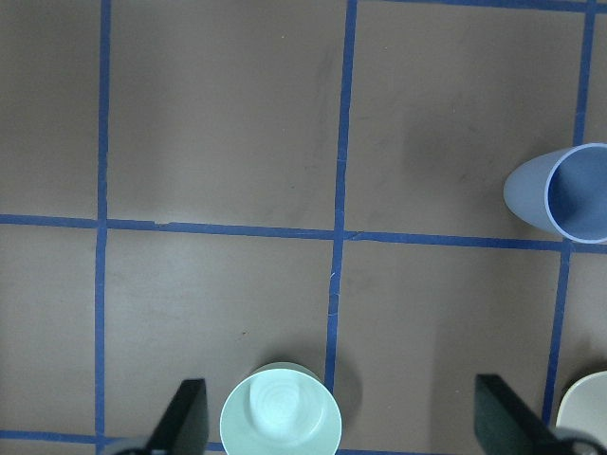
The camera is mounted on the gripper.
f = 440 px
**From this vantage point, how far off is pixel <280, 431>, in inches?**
~18.6 inches.

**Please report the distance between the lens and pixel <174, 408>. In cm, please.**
~12.4 centimetres.

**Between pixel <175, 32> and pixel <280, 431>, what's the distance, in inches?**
~16.8 inches.

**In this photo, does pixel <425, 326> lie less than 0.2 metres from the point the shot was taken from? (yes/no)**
No.

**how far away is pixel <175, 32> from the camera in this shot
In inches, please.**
~17.2 inches.

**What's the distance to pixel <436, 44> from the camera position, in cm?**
~43.5 centimetres.

